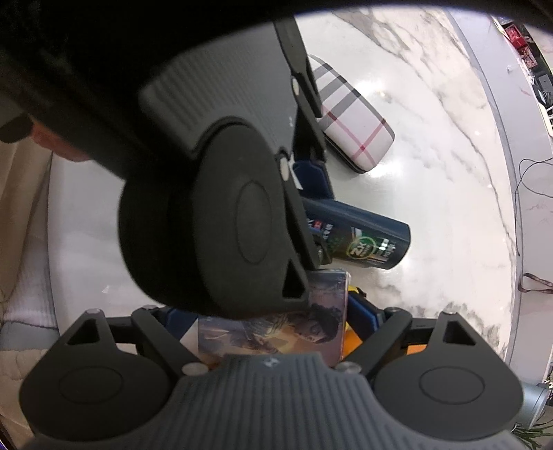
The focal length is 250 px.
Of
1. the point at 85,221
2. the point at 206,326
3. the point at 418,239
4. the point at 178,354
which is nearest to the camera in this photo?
the point at 178,354

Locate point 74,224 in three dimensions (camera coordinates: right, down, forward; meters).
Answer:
(-0.165, -0.007, 0.170)

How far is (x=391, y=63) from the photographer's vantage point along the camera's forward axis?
24.6cm

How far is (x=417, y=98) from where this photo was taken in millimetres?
250

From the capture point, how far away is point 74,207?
17.0 centimetres

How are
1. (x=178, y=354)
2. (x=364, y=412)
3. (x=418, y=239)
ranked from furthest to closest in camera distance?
(x=418, y=239)
(x=178, y=354)
(x=364, y=412)

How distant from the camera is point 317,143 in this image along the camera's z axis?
0.14 metres

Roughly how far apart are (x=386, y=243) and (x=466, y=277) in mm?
186

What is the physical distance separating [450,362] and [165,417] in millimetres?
70

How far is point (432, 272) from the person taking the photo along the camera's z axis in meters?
0.24

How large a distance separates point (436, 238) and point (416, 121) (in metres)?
0.14

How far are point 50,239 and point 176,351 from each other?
19.4 cm

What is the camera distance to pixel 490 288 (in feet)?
0.89

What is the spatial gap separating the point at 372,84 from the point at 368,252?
0.19 m

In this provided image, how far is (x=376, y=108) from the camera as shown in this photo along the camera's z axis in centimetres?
23.2

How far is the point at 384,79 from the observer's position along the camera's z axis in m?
0.24

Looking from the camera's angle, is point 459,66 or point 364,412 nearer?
point 364,412

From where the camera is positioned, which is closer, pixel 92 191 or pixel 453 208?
pixel 92 191

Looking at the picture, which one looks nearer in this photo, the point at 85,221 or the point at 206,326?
the point at 206,326

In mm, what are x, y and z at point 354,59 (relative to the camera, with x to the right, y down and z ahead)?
(93, -195, 232)

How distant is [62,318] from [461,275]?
16.73 inches

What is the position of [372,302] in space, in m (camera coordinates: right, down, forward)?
(0.092, 0.063, 0.219)

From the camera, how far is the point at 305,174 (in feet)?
0.54
